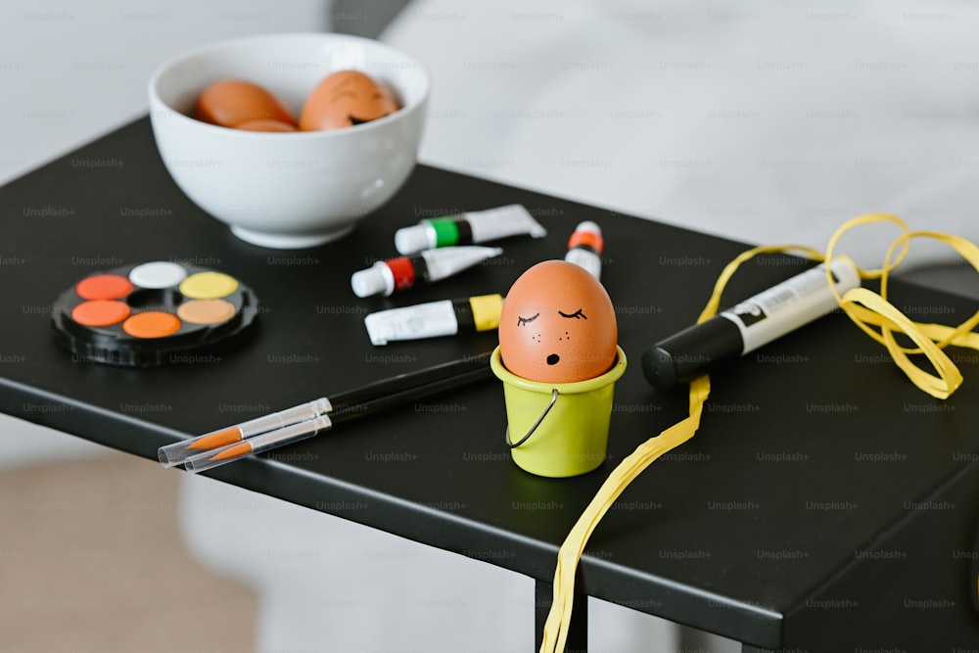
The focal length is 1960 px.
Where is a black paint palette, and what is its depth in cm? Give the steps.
Location: (153, 313)
Opposite edges: (53, 321), (256, 305)
Size in the image = sqrt((256 - 53)**2 + (321 - 305)**2) = 204 px
True size ~ 8.8 cm
Depth = focal length * true size / size in the image = 1960 * 8.8 / 204 = 84.5 cm
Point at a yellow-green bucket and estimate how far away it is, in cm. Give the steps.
Location: (558, 420)
Opposite edges: (507, 422), (611, 416)
Size in the image = sqrt((611 - 507)**2 + (422 - 416)**2) = 104 px
True size ~ 3.9 cm
Depth = focal length * true size / size in the image = 1960 * 3.9 / 104 = 73.5 cm
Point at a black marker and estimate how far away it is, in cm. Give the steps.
Location: (746, 325)
Opposite edges: (644, 374), (858, 272)
Size in the image = sqrt((858 - 644)**2 + (374 - 272)**2) = 237 px
True size ~ 10.1 cm
Depth = focal length * true size / size in the image = 1960 * 10.1 / 237 = 83.5 cm
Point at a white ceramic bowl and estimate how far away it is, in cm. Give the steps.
Location: (288, 163)
Opposite edges: (155, 135), (419, 139)
Size in the image = sqrt((419 - 155)**2 + (139 - 135)**2) = 264 px
True size ~ 12.1 cm
Depth = focal length * true size / size in the image = 1960 * 12.1 / 264 = 89.8 cm
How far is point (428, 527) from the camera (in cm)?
73.7
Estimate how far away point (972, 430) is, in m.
0.79
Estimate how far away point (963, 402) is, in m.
0.81
